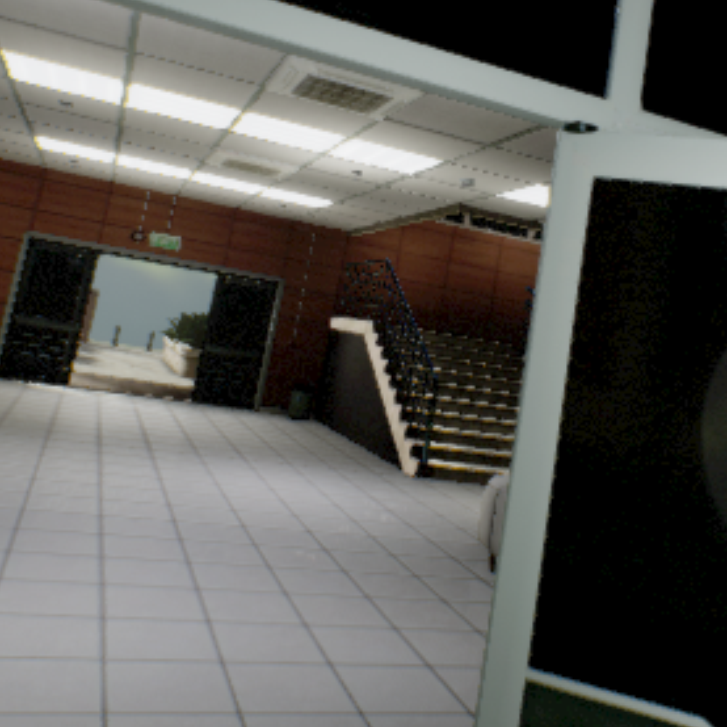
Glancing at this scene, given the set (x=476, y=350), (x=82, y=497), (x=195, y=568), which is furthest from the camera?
(x=476, y=350)

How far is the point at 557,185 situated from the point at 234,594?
3.95m

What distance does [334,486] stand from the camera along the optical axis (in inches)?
348

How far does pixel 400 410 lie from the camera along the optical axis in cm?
1108

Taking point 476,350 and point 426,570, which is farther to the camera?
point 476,350

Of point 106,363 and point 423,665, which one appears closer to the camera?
point 423,665

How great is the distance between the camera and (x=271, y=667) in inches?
163

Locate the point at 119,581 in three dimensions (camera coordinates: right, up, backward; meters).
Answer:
(-1.29, -1.11, -5.02)

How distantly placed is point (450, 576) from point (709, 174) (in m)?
4.95

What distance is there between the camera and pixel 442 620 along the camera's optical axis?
515 centimetres

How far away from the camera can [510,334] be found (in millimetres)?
16013

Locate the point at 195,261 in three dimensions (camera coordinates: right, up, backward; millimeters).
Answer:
(-2746, 1808, -14205)

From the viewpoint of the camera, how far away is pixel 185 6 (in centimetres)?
137

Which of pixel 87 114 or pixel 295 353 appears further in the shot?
pixel 295 353

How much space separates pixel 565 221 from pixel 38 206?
13.2 m

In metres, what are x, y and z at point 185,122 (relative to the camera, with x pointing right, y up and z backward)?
(-1.76, 2.44, -8.22)

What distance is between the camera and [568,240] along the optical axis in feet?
5.29

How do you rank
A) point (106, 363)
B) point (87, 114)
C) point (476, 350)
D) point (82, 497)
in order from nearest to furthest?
point (82, 497) < point (87, 114) < point (476, 350) < point (106, 363)

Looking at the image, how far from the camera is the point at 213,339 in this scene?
579 inches

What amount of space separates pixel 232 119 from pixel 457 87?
6.63m

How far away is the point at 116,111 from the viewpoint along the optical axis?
27.2 ft

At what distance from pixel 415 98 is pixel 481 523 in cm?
320

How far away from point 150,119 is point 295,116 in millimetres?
1962
